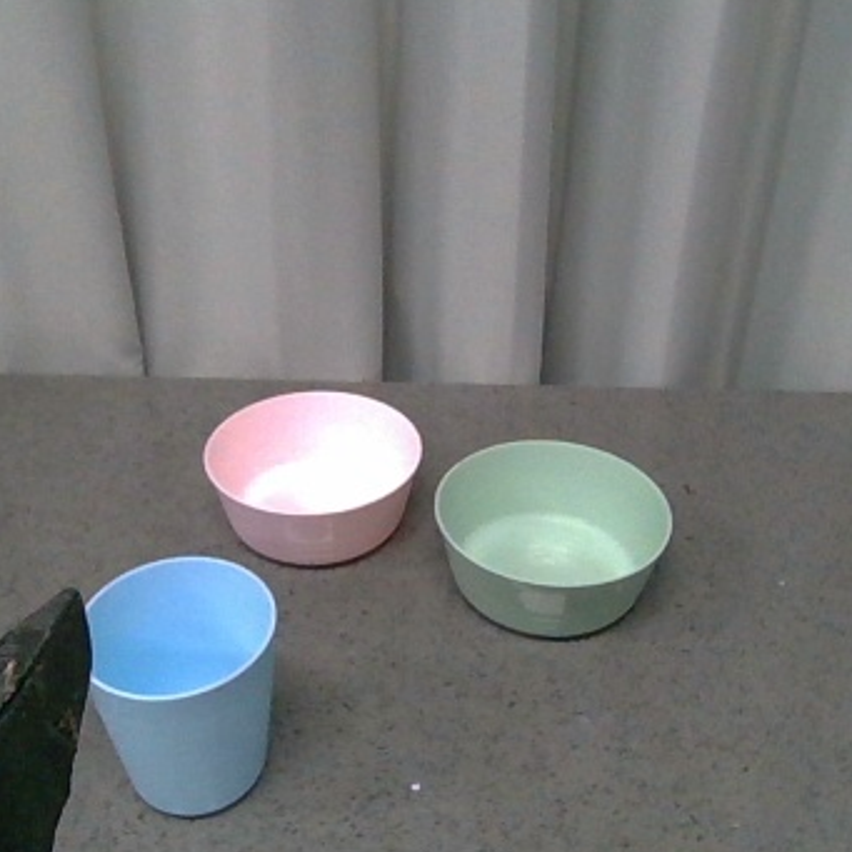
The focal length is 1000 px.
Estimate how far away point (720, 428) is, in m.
0.66
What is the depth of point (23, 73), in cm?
58.4
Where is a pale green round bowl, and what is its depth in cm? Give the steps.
Position in the image: (553, 525)
Opposite edges: (443, 538), (668, 538)
Size in the image = 668 - 443 = 225 px
Real size ≈ 11.5 cm
Depth = focal length × real size / size in the image = 1000 × 11.5 / 225 = 51.1 cm
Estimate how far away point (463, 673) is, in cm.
46.9
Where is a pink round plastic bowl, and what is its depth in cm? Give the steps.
Position in the image: (308, 468)
Opposite edges: (208, 478), (411, 478)
Size in the image = 411 - 208 = 203 px
Real size ≈ 11.3 cm
Depth = focal length × real size / size in the image = 1000 × 11.3 / 203 = 55.7 cm
